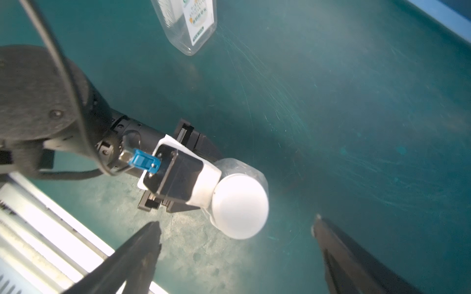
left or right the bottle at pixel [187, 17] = left
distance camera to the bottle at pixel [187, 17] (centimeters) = 24.6
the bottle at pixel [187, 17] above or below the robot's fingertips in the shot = above
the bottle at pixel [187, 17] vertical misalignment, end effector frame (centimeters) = up 12.8
